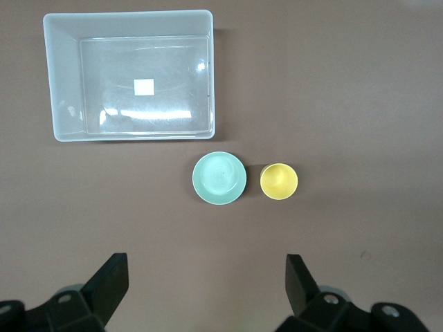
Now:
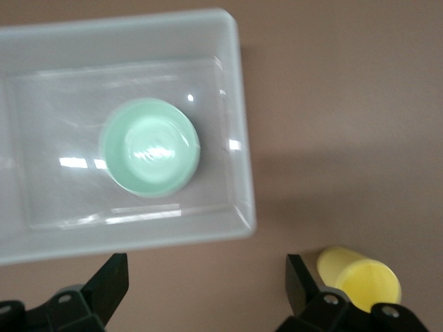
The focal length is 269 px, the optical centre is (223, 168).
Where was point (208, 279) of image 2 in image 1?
[191, 174]
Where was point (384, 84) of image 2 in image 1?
[315, 60]
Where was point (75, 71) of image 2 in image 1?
[120, 39]
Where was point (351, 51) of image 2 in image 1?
[295, 36]
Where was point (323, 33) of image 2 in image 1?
[278, 23]
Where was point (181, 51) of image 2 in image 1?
[184, 30]
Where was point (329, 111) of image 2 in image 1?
[277, 75]
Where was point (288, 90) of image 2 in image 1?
[251, 60]
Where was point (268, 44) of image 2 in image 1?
[241, 28]
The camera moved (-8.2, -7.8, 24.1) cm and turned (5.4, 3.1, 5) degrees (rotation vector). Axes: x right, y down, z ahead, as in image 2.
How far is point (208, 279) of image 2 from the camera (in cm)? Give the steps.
Same point in image 1: (191, 174)
Lens distortion: small
Corrected for the turn = (191, 174) rotated by (-5.4, -3.1, -5) degrees = (178, 203)
Disparity in y = 203 - 279 = -76 px
Pixels from centre = 203 - 168 = 35 px
Depth = (focal length × move down - pixels from centre × move ahead) / disparity = (269 × (-7.8) - 35 × 24.1) / (-76) = (-2098.2 - 843.5) / (-76) = -2941.7 / (-76) = 38.7 cm
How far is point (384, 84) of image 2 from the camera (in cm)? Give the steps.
Same point in image 1: (315, 60)
Lens distortion: small
Corrected for the turn = (315, 60) rotated by (-5.4, -3.1, -5) degrees = (288, 83)
Disparity in x = 288 - 384 = -96 px
Pixels from centre = 288 - 223 = 65 px
Depth = (focal length × move right - pixels from centre × move ahead) / disparity = (269 × (-8.2) - 65 × 24.1) / (-96) = (-2205.8 - 1566.5) / (-96) = -3772.3 / (-96) = 39.3 cm
